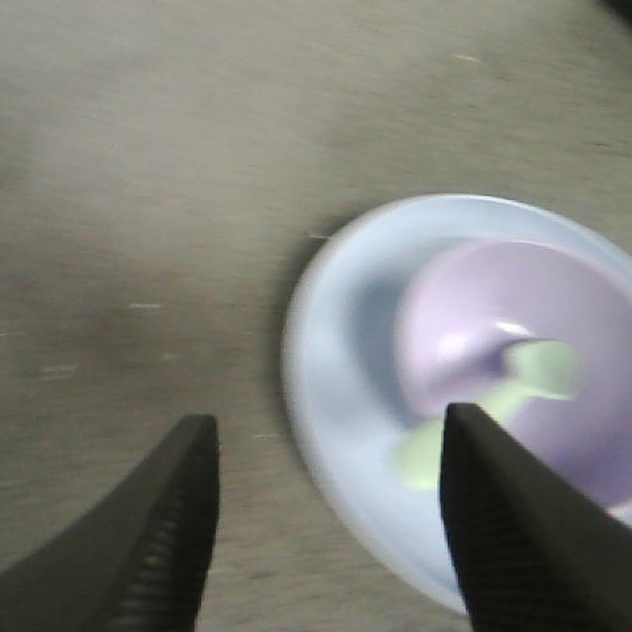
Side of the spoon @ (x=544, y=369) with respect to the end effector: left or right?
Measured against the claw, the spoon @ (x=544, y=369) lies right.
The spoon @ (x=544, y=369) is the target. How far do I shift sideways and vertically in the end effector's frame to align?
To line the gripper up with the spoon @ (x=544, y=369) in its own frame, it should move 11.7 cm right and 9.5 cm down.
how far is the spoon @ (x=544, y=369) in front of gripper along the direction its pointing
Ignoring sideways offset, the spoon @ (x=544, y=369) is ahead of the fingertips along the approach axis by 20.2 cm.
